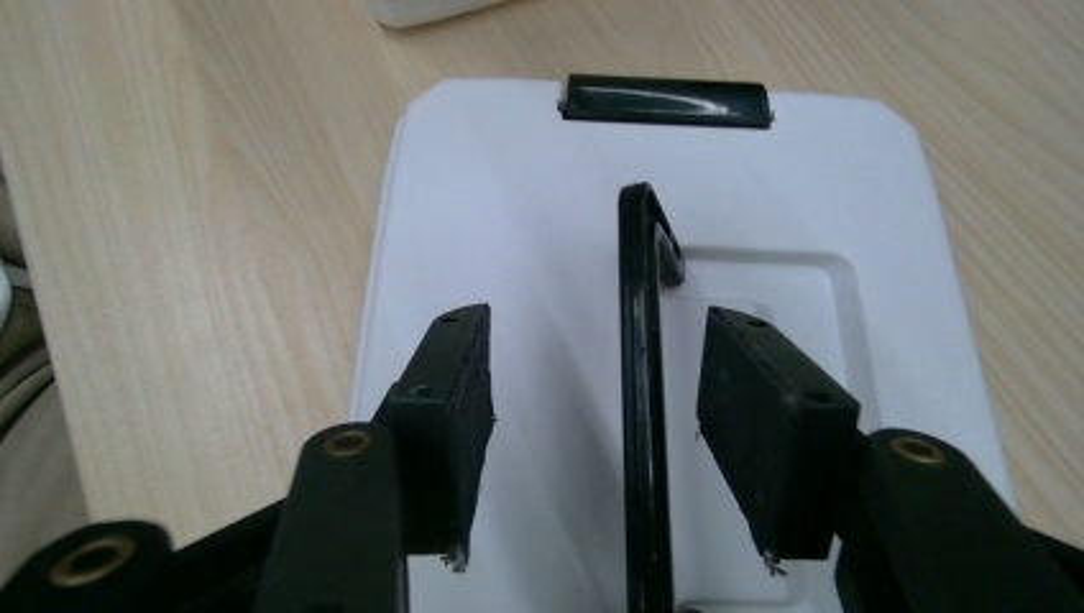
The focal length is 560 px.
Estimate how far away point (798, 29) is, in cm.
23.5
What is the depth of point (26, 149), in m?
0.20
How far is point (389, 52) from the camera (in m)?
0.22
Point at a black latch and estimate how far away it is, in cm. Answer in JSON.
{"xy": [665, 100], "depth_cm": 18.2}
